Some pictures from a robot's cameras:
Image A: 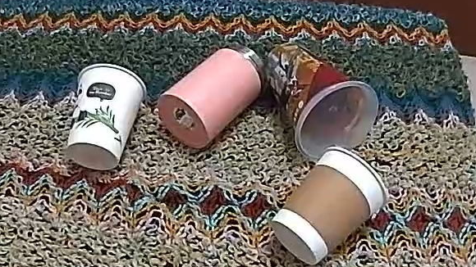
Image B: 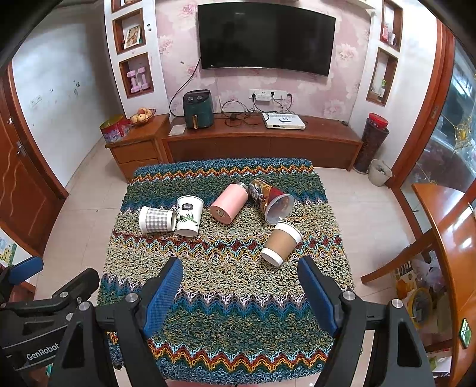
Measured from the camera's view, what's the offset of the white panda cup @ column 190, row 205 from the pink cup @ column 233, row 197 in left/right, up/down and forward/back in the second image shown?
left 10.4 cm, down 2.0 cm, back 2.2 cm
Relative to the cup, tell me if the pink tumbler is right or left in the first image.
left
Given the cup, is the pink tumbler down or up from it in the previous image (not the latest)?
up
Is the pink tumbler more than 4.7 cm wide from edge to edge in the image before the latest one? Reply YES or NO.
YES
